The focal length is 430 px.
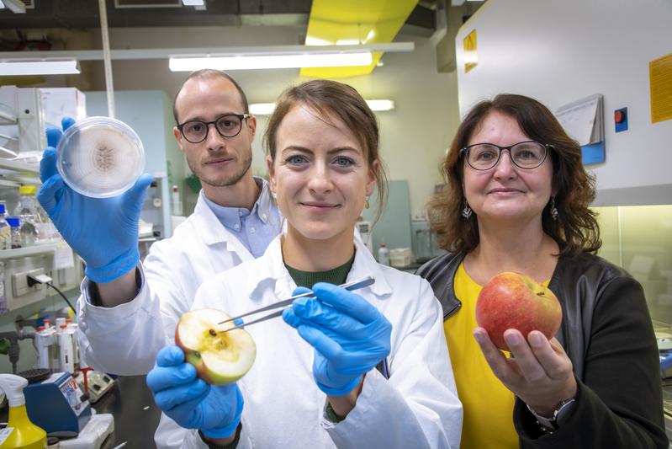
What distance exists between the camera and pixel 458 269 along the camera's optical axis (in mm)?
1471

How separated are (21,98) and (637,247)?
3424mm

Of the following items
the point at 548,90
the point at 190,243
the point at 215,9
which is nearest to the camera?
the point at 190,243

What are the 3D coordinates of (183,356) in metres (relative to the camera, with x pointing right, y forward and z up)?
(-0.28, 0.80, -0.24)

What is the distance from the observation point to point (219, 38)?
241 inches

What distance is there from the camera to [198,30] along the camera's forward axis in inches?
240

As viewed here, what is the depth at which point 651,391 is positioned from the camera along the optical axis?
1.05m

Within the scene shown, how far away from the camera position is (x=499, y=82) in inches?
98.3

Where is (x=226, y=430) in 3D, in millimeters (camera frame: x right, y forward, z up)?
(-218, 865, -410)

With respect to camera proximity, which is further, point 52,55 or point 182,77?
point 182,77

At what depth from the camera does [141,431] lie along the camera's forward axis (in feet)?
5.42

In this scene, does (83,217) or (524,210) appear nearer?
(83,217)

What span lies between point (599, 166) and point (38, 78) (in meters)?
6.28

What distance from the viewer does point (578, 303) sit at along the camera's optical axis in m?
1.17

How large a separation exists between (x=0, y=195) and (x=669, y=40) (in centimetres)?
309

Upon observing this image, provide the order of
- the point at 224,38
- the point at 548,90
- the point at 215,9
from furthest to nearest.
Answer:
the point at 224,38, the point at 215,9, the point at 548,90

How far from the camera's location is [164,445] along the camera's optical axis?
47.6 inches

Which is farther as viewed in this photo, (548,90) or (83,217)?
(548,90)

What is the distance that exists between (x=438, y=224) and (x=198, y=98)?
100cm

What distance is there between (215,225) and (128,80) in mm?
5318

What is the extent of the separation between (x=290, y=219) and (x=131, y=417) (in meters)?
1.29

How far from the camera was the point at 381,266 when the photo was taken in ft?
4.20

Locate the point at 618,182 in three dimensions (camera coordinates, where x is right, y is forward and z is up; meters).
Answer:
(1.16, 1.79, 0.17)
